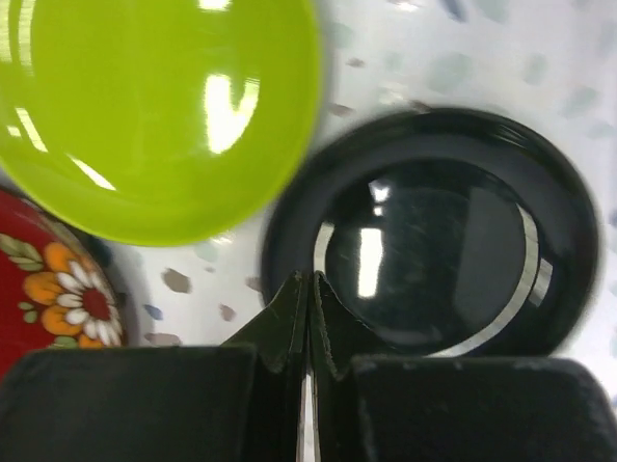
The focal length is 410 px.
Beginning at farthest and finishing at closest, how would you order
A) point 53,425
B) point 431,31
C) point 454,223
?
1. point 454,223
2. point 431,31
3. point 53,425

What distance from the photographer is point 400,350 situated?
0.211 meters

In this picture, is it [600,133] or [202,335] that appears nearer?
[600,133]

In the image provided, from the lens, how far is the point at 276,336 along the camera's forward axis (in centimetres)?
8.6

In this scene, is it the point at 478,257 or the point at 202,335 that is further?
the point at 202,335

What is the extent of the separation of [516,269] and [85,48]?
0.217m

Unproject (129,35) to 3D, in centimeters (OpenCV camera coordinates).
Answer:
(-7.5, -8.1, 16.9)

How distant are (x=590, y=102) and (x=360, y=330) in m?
0.153

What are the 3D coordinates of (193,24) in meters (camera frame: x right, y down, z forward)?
(-0.047, -0.084, 0.165)

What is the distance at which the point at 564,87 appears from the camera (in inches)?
6.60

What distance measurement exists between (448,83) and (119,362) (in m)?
0.172

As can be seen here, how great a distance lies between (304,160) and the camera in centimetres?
17.0

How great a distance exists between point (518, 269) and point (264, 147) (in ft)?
0.432

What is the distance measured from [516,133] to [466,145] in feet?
0.061

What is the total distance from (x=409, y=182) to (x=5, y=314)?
0.221 m

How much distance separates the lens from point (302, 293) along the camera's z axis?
0.392 ft

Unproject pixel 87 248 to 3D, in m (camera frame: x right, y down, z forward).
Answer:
(-0.114, 0.009, 0.210)

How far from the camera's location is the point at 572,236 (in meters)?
0.173

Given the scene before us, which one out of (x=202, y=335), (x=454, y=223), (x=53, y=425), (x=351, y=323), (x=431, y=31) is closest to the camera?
(x=53, y=425)

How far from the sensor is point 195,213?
18.7 centimetres

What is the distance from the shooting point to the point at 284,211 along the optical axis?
0.178 meters

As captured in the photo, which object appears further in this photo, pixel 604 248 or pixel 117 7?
pixel 604 248

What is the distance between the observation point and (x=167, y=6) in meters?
0.164
